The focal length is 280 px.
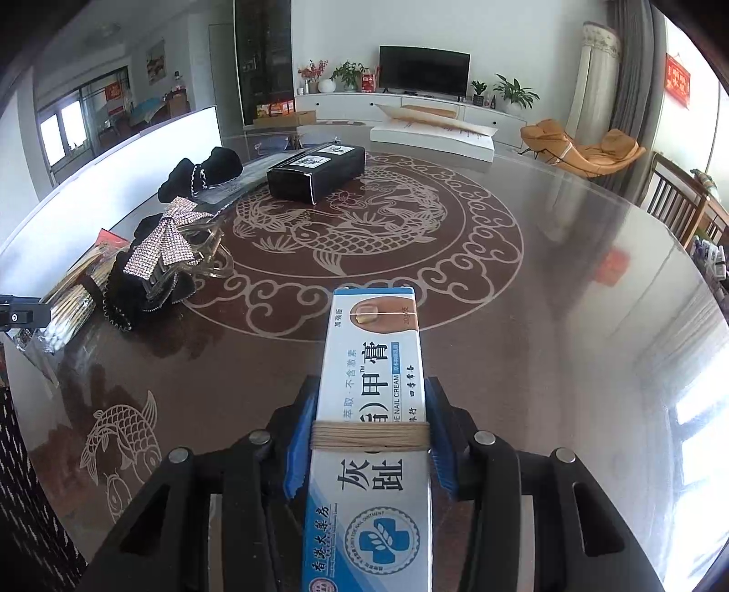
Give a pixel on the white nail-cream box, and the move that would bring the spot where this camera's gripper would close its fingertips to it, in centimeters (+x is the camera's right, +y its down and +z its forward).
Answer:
[372, 364], offset (0.0, -1.6, -1.8)

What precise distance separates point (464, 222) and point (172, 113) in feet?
15.033

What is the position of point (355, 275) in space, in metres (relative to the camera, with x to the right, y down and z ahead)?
(-0.009, -0.025, 0.184)

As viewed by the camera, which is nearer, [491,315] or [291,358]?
[291,358]

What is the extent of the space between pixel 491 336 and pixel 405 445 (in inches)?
3.64

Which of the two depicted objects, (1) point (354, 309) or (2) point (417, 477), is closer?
(2) point (417, 477)

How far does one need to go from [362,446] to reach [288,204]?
0.777 ft

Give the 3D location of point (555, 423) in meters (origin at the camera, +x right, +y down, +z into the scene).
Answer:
(0.098, 0.058, 0.115)

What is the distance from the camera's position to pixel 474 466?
66mm

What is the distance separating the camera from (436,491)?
0.099 meters

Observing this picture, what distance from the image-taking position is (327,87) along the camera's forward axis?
2.238 metres

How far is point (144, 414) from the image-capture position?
11.2 cm

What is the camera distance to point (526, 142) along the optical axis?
149.2 cm

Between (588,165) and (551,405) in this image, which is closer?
(551,405)

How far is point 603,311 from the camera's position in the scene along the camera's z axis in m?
0.167

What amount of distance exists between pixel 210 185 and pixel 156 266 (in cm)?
17.7

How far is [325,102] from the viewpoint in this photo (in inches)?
91.63

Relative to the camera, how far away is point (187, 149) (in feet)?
1.109
